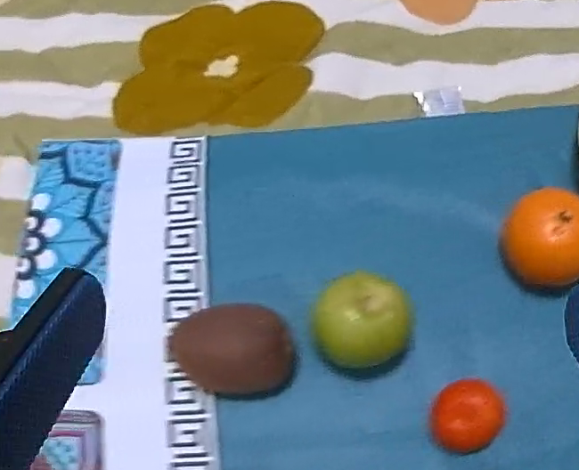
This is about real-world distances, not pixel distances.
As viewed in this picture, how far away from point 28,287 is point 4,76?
1.674 ft

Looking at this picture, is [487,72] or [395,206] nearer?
[395,206]

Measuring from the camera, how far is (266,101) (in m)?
0.637

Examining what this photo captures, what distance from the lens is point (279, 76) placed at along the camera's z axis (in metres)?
0.656

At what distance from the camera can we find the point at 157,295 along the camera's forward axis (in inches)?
12.78

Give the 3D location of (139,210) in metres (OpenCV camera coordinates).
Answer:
(-0.099, -0.014, 0.354)

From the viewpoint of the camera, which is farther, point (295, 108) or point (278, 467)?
point (295, 108)

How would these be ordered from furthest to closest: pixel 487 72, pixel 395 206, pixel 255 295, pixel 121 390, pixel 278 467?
pixel 487 72
pixel 395 206
pixel 255 295
pixel 121 390
pixel 278 467

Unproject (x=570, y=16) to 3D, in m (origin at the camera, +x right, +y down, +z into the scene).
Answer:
(0.431, -0.321, 0.711)

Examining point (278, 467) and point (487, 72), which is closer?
point (278, 467)

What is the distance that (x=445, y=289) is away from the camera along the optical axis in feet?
1.055

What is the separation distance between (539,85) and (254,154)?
0.464 m

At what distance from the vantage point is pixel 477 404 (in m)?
0.255

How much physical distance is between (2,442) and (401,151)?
341 millimetres

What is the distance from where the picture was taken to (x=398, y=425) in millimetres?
283

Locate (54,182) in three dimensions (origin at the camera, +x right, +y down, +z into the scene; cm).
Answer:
(-16.8, -3.1, 36.6)

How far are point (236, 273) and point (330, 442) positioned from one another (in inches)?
4.54

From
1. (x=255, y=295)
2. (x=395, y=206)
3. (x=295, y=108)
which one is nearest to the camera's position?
(x=255, y=295)

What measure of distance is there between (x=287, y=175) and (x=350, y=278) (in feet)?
0.373

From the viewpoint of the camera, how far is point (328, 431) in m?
0.283

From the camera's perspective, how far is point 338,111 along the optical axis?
61.7 centimetres

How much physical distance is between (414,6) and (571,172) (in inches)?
18.43

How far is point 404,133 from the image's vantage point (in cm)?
38.7
